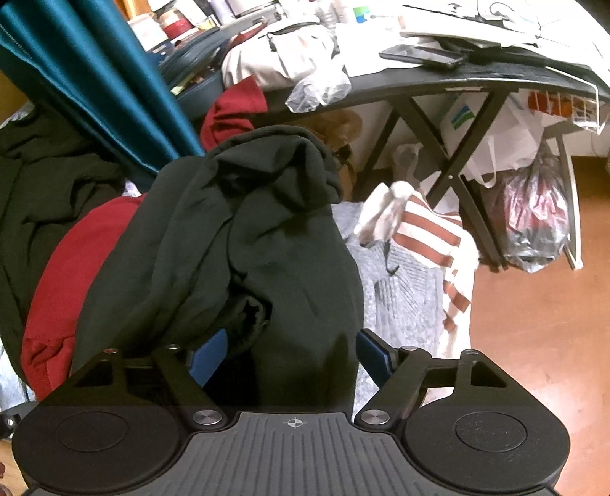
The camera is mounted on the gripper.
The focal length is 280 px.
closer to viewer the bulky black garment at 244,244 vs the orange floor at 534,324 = the bulky black garment
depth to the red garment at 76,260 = 21.6 centimeters
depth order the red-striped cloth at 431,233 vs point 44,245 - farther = the red-striped cloth at 431,233
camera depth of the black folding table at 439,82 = 32.1 centimeters
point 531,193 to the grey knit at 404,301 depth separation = 37.6 centimeters
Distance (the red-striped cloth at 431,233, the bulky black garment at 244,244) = 27.2 centimeters
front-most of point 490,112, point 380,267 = point 380,267
